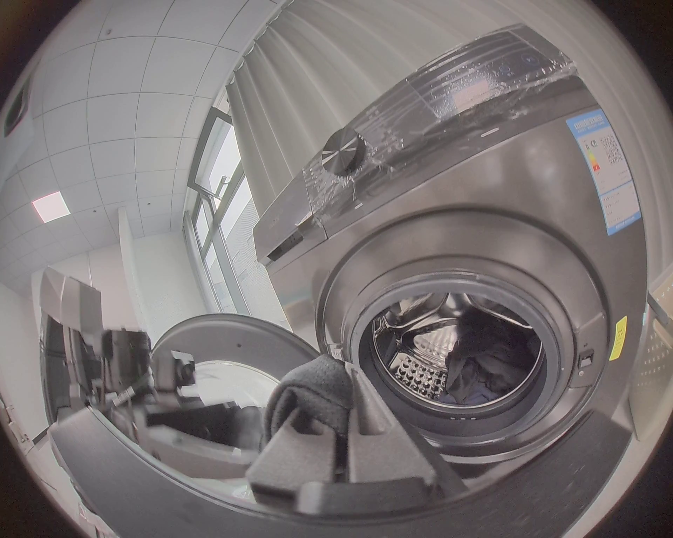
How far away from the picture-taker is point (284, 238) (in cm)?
31.3

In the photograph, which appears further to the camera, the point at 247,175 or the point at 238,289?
the point at 238,289

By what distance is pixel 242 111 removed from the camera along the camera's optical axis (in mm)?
1104

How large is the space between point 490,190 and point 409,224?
0.089m

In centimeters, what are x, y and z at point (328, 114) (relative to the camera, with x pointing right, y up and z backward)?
(-3.6, 75.0, -72.0)

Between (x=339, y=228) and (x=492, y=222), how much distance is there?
0.178 meters

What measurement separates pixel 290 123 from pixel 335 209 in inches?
40.78

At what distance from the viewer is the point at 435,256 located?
0.184 m

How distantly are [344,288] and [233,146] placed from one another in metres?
2.271

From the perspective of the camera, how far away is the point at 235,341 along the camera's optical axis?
280 millimetres

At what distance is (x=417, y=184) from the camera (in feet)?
0.545

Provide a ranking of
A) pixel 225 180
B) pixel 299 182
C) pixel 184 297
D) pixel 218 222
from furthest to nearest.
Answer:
pixel 184 297 → pixel 218 222 → pixel 225 180 → pixel 299 182

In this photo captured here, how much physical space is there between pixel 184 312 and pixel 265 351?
141.22 inches

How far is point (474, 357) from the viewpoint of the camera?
303 mm

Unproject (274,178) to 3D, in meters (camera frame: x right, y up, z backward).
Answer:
(-0.380, 0.562, -1.020)

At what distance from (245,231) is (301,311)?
1.875 m

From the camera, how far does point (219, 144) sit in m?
1.804

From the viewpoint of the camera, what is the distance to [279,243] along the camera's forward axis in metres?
0.325

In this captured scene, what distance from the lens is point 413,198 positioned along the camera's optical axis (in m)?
0.174

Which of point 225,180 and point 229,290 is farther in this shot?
point 229,290

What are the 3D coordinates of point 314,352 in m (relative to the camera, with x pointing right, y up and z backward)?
(-0.040, -0.154, -0.318)

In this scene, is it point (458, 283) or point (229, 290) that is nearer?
point (458, 283)

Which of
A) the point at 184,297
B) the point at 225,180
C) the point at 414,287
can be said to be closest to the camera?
the point at 414,287
